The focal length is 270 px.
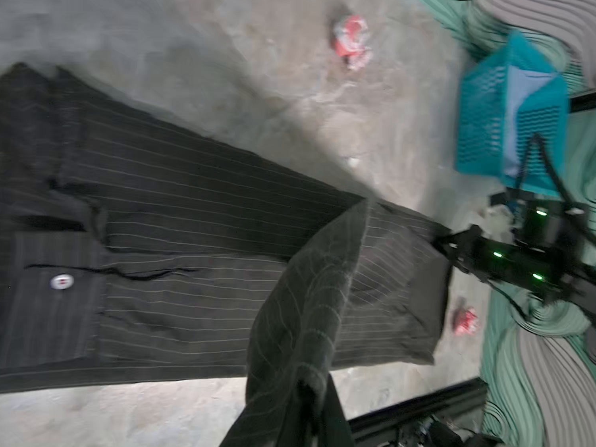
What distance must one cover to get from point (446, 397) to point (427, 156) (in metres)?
0.518

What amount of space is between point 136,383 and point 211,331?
8.2cm

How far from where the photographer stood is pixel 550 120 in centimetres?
64.1

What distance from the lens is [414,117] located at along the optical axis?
491 millimetres

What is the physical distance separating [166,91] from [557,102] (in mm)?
866

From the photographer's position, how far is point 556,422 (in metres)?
0.601

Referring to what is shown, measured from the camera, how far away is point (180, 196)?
0.283 meters

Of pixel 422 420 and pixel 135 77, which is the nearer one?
pixel 135 77

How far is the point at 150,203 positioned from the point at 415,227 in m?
0.412

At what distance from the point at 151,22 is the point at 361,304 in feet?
1.374

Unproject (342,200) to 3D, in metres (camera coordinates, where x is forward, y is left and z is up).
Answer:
(0.381, -0.064, 0.031)

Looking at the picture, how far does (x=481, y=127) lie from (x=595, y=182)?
1.234 ft

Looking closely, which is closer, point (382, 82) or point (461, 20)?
point (382, 82)

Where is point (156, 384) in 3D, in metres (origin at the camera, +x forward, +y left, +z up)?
(0.288, 0.150, -0.160)

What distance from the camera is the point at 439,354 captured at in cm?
57.9

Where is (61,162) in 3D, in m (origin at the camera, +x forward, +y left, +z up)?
(0.231, 0.195, 0.047)

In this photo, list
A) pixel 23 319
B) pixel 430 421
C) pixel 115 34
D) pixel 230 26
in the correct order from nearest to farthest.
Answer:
pixel 23 319 → pixel 115 34 → pixel 230 26 → pixel 430 421

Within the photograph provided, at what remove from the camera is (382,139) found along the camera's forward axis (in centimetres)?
44.8

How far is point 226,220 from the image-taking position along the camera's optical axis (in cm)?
30.6

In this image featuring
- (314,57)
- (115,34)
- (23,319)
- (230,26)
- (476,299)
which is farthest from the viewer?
(476,299)

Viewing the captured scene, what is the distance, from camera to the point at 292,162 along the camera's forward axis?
361 millimetres

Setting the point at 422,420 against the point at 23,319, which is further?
the point at 422,420

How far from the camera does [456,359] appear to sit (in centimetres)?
62.0
